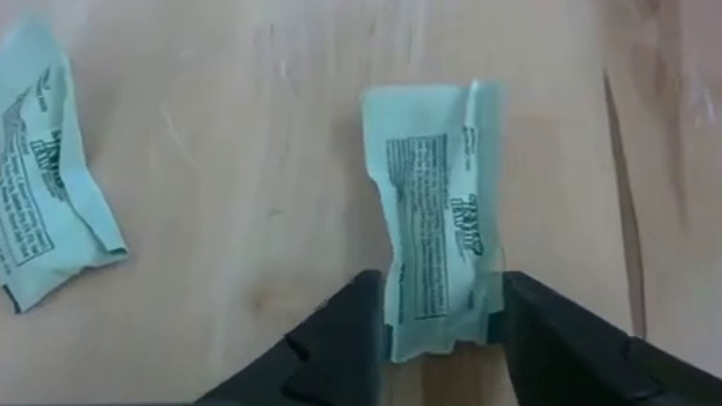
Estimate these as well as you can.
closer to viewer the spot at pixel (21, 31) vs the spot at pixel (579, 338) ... the spot at pixel (579, 338)
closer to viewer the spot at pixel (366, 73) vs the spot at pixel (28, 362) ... the spot at pixel (28, 362)
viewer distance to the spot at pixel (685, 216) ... 11.3 centimeters
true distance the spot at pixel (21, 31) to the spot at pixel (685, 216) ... 15.6 centimeters
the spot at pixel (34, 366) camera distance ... 10.9 centimeters
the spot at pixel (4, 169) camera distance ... 11.9 centimeters
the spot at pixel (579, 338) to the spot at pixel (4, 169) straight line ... 11.9 centimeters
